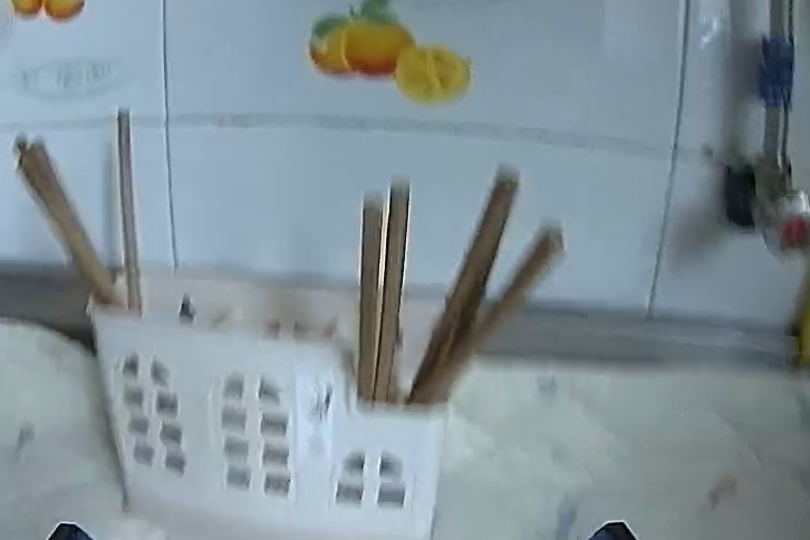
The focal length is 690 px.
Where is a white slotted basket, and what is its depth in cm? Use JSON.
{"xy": [229, 387], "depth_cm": 34.4}
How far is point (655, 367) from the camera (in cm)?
41.1
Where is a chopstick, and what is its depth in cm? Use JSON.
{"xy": [31, 155], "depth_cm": 29.3}
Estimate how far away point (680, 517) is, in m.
0.41
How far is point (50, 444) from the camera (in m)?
0.47
